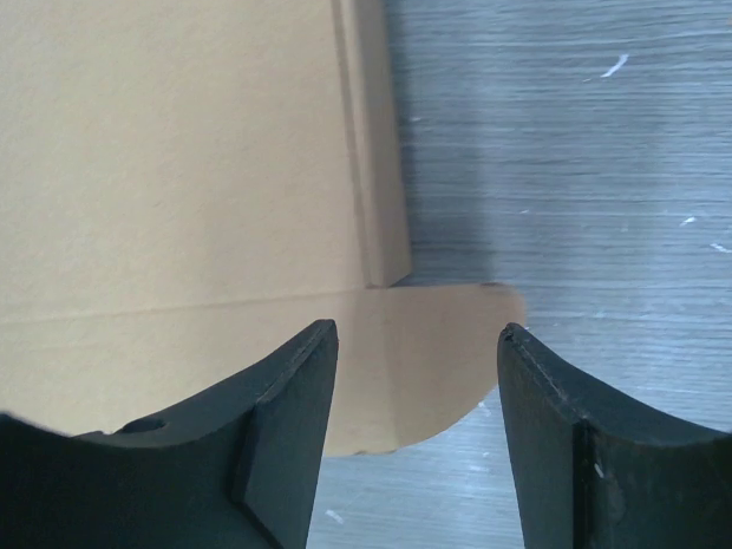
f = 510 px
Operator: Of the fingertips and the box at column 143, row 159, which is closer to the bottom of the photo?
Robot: the fingertips
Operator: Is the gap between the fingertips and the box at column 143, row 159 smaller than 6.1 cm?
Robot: no
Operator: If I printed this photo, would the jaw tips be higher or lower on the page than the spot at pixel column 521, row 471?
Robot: higher
